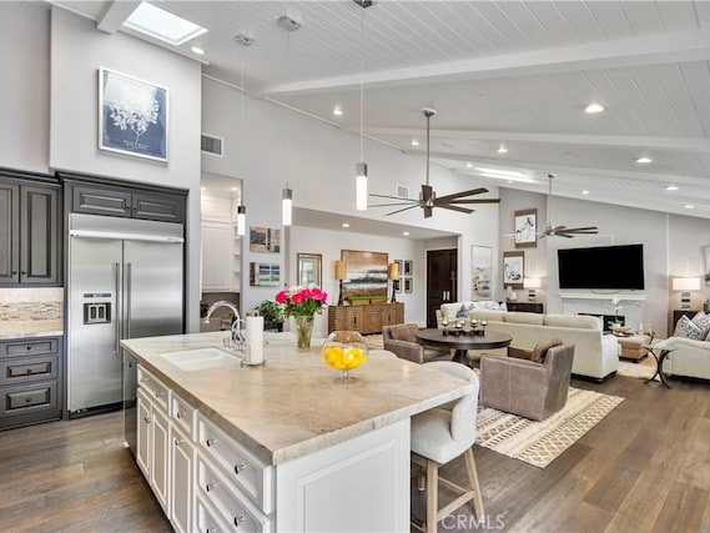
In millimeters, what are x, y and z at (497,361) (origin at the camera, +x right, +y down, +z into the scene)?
(1499, 996, 4094)

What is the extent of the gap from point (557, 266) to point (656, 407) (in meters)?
6.36

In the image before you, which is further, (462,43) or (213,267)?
(213,267)

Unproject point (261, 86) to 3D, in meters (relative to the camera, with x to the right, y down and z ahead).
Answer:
(-1.23, -2.39, 5.30)

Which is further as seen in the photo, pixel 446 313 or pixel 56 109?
pixel 446 313

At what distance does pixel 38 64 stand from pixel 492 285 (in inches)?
401

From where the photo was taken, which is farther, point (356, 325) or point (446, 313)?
point (356, 325)

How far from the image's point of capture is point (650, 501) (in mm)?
2463

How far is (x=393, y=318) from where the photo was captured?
391 inches

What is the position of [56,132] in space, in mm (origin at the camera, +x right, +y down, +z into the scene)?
(-2783, -1249, 3806)

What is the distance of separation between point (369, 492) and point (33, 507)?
92.1 inches

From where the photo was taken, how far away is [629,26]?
2.57 metres

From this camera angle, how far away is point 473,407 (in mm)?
2031

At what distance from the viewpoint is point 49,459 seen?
312 centimetres

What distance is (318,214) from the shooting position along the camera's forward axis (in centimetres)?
700

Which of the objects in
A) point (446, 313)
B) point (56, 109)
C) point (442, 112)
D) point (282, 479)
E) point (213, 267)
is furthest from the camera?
point (446, 313)

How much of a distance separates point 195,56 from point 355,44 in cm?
212

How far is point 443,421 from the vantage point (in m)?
2.10

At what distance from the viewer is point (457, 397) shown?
182 centimetres

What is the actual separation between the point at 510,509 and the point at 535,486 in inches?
15.3

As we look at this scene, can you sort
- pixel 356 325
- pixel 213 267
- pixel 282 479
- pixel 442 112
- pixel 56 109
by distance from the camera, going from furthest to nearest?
1. pixel 356 325
2. pixel 213 267
3. pixel 442 112
4. pixel 56 109
5. pixel 282 479

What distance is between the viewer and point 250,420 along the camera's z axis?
4.67 feet

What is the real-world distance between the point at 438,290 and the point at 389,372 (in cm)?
940
